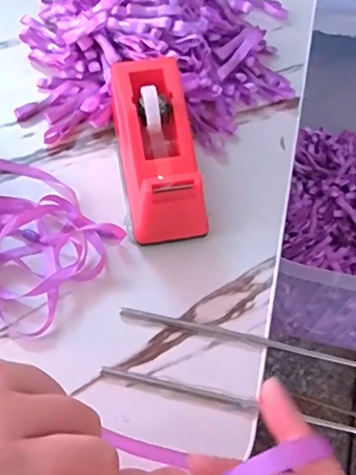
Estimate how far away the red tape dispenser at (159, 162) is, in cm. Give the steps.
Edges: (142, 60), (172, 241)
True span: about 15.1 cm
Apparent span = sqrt((172 - 142)^2 + (241 - 60)^2) = 183 px
Focal length: about 510 px
Depth = focal length * true span / apparent span = 510 * 15.1 / 183 = 42.1 cm
